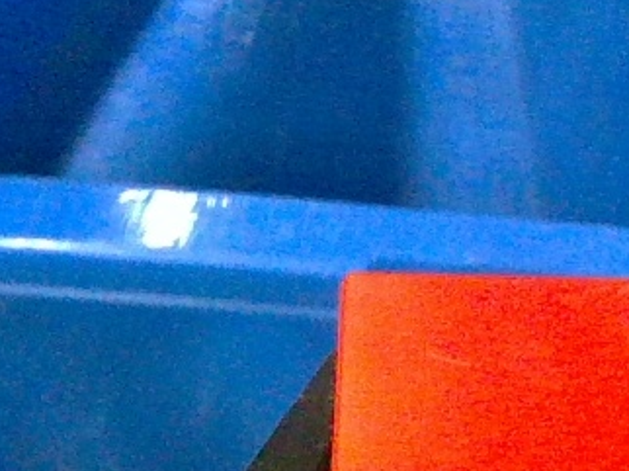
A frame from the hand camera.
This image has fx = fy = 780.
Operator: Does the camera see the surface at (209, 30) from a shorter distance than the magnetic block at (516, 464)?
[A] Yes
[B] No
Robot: B
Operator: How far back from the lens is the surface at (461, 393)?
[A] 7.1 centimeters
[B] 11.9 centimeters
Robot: A
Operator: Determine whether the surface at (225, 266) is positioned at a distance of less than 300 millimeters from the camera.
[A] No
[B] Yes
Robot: B
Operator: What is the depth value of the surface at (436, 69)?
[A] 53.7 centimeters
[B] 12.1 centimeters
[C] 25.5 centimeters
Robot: A
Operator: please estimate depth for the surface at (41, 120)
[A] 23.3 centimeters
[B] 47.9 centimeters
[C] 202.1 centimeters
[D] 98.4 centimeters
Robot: B
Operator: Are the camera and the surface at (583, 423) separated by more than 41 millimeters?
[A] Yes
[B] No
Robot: A
